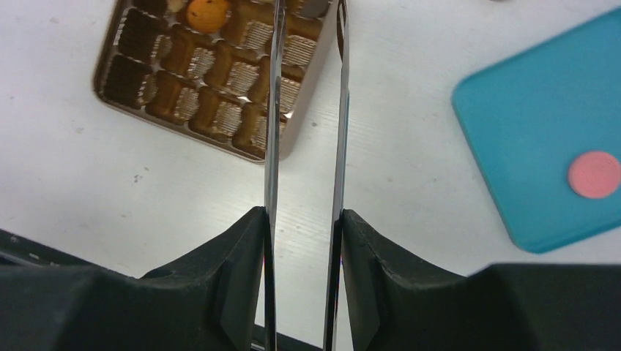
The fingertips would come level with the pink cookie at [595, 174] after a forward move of 107 millimeters.
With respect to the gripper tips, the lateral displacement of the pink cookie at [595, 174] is 272 millimeters right.
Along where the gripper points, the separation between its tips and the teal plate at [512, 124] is 150 millimeters.
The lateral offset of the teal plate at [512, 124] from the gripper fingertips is 201 millimeters right.
